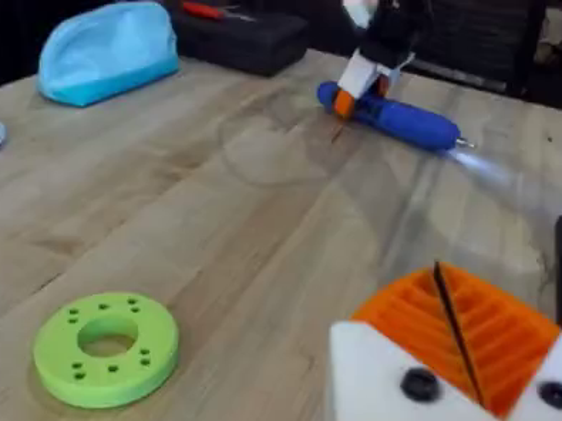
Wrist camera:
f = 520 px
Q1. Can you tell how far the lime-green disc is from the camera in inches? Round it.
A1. 12 inches.

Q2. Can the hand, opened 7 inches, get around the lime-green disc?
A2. Yep.

